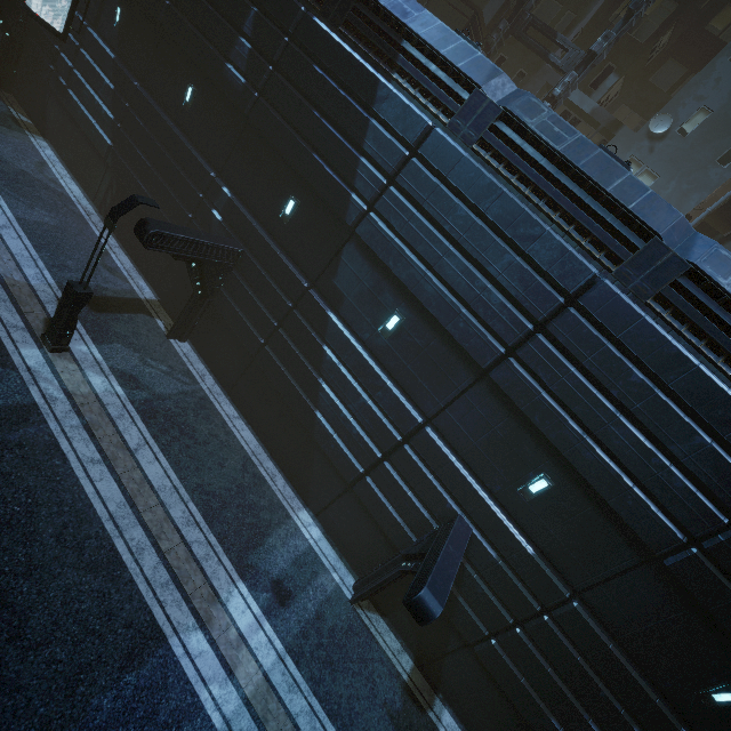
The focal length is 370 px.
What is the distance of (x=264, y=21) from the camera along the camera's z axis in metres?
12.1

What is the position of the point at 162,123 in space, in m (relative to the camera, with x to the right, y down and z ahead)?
(-8.13, -9.69, 14.66)

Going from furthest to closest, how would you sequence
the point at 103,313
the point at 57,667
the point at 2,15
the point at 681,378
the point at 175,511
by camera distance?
the point at 2,15 > the point at 103,313 > the point at 175,511 > the point at 681,378 > the point at 57,667

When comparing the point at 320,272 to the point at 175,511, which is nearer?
the point at 175,511

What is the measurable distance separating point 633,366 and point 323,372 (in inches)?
341

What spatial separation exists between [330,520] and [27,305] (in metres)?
12.3

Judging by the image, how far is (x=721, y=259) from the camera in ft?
27.4

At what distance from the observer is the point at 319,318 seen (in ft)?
40.5

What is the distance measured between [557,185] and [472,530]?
972 cm

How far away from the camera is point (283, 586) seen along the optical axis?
11055mm

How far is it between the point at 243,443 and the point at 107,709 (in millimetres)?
7678

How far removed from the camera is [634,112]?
70.3 ft

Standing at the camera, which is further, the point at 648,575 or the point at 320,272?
the point at 320,272

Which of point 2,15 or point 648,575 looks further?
point 2,15

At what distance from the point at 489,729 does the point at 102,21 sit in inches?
1215

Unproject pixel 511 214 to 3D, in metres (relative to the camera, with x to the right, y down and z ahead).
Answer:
(3.75, -3.89, 9.41)

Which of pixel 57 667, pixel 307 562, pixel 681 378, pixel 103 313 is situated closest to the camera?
pixel 57 667

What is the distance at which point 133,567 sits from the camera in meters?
8.88

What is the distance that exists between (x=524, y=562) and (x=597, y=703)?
12.9 ft

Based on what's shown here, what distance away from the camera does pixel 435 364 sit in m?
10.9

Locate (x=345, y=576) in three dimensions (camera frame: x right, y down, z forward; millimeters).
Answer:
(-699, 7365, 12773)

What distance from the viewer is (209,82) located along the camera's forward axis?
537 inches

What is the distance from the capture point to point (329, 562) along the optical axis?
12.7 metres
